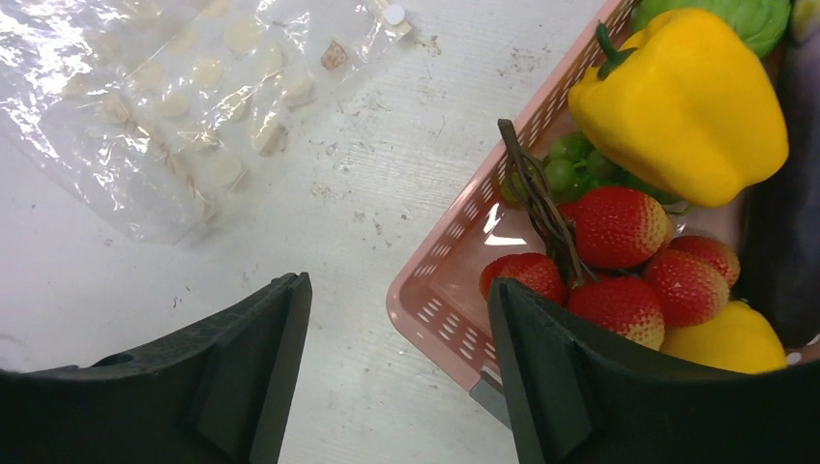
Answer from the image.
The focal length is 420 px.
**Question:** Distance check: which is farther from the gripper's fingertips, the pink basket at (448, 277) or the purple eggplant at (778, 285)?
[A] the pink basket
[B] the purple eggplant
**Answer:** B

**Question:** Is the lemon at (733, 343) or the yellow pepper at (676, 110) located farther from the gripper's fingertips?
[A] the lemon
[B] the yellow pepper
**Answer:** A

